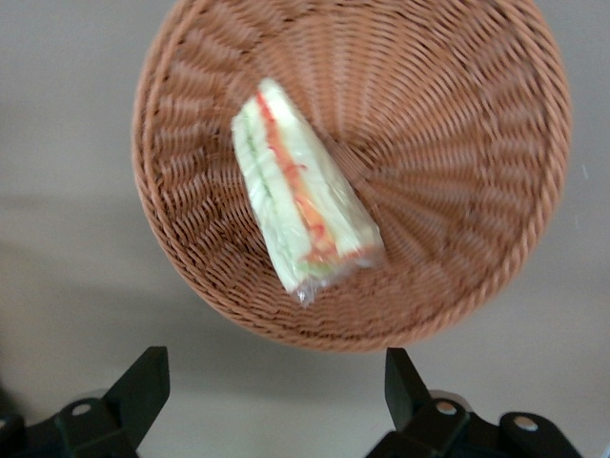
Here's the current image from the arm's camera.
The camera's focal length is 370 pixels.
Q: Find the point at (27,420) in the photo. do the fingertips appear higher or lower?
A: higher
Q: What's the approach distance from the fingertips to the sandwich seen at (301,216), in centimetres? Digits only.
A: 5
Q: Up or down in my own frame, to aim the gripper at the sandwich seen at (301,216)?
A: up
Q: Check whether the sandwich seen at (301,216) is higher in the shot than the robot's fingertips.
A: yes
